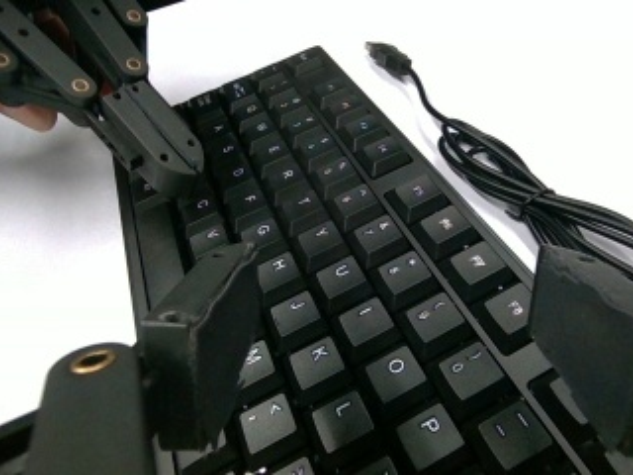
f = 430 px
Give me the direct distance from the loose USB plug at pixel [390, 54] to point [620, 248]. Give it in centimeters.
Approximately 16.0 centimeters.

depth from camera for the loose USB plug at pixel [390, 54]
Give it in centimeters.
Approximately 24.4 centimeters.

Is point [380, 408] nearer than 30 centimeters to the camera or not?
Yes.

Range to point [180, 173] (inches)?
Approximately 6.4 inches.

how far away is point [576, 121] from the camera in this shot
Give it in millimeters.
Approximately 195 millimeters.

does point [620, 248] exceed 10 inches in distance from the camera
No.

